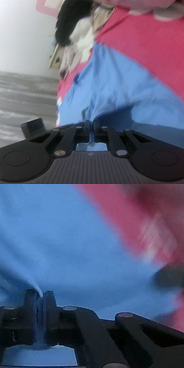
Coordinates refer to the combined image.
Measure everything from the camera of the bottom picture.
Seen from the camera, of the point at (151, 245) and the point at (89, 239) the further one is the point at (151, 245).
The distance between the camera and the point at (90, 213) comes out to 29.5 cm.
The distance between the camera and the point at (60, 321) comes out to 10.8 cm.
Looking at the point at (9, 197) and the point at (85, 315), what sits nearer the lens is the point at (85, 315).
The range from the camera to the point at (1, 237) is 18.7 cm.
